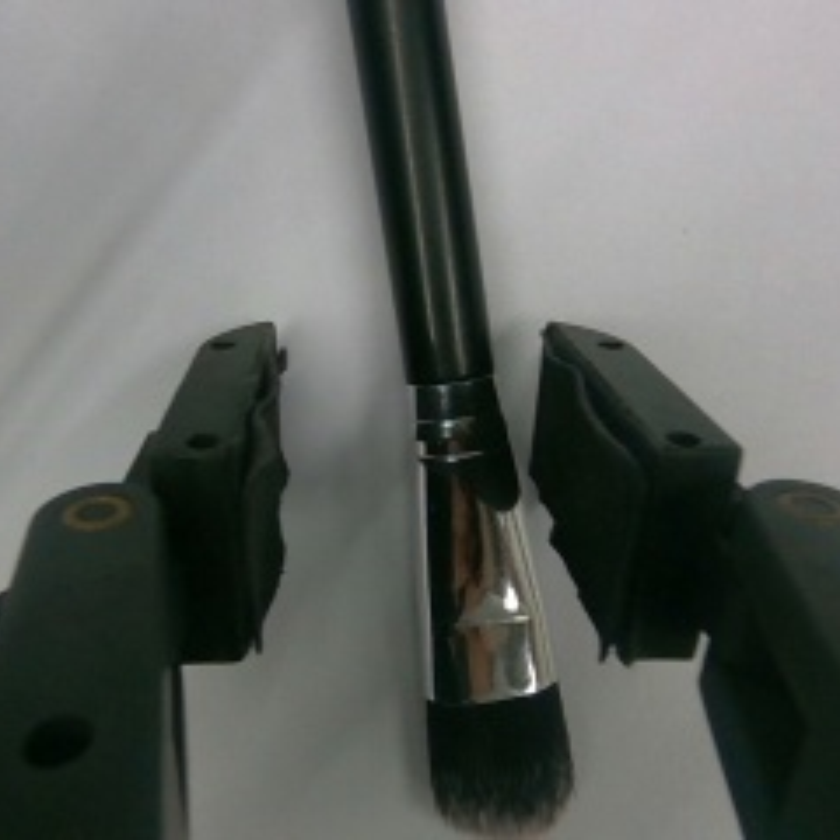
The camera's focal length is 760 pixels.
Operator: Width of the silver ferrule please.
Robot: 1.4 centimetres
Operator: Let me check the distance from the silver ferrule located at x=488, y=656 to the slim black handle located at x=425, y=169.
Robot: 6.5 centimetres
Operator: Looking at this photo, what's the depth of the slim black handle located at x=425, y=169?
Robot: 9.4 centimetres
